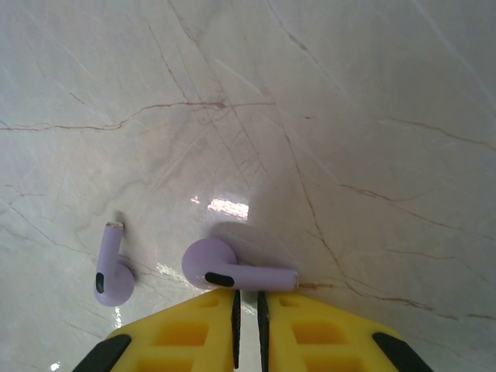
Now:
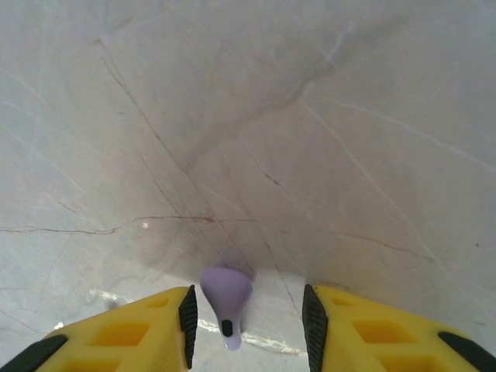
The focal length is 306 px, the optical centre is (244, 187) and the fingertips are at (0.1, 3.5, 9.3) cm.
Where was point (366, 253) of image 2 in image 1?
[419, 147]
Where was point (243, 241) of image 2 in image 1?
[258, 132]
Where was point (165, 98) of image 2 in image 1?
out of view
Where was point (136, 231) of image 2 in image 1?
[143, 124]
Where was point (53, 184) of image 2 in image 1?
[65, 71]
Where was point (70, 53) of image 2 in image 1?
out of view
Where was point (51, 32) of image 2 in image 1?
out of view
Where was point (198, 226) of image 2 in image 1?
[207, 115]
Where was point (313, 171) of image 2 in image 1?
[354, 25]
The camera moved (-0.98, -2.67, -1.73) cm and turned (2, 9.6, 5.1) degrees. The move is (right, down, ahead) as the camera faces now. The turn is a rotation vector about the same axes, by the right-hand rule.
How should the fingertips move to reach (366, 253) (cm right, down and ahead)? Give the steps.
In image 1: (419, 147)
Lens distortion: small
Corrected for the turn = (419, 147) rotated by (-2, -9.6, -5.1) degrees = (352, 148)
Disparity in y = 148 - 253 = -105 px
Pixels from centre = 148 - 187 = -39 px
Depth = (focal length * move down - pixels from centre * move ahead) / disparity = (306 * (-2.67) - (-39) * (-1.73)) / (-105) = (-817.02 - 67.47) / (-105) = -884.49 / (-105) = 8.4 cm
Right of the camera = (x - centre x) * depth / focal length = (366 - 244) * 8.4 / 306 = 3.3 cm
Down from the camera = (y - centre y) * depth / focal length = (253 - 187) * 8.4 / 306 = 1.8 cm
From the fingertips = (right, down, depth) - fingertips = (3.3, 1.8, 8.4) - (0.1, 3.5, 9.3) = (3.2, -1.7, -0.9) cm
Between the fingers? no
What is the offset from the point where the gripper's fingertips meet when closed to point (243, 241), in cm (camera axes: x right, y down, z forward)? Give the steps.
In image 1: (258, 132)
Lens distortion: small
Corrected for the turn = (258, 132) rotated by (-2, -9.6, -5.1) degrees = (202, 144)
Disparity in y = 144 - 241 = -97 px
Pixels from centre = 144 - 187 = -43 px
Depth = (focal length * move down - pixels from centre * move ahead) / disparity = (306 * (-2.67) - (-43) * (-1.73)) / (-97) = (-817.02 - 74.39) / (-97) = -891.41 / (-97) = 9.2 cm
Right of the camera = (x - centre x) * depth / focal length = (243 - 244) * 9.2 / 306 = 0.0 cm
Down from the camera = (y - centre y) * depth / focal length = (241 - 187) * 9.2 / 306 = 1.6 cm
From the fingertips = (right, down, depth) - fingertips = (0.0, 1.6, 9.2) - (0.1, 3.5, 9.3) = (-0.1, -1.9, -0.1) cm
Between the fingers? maybe
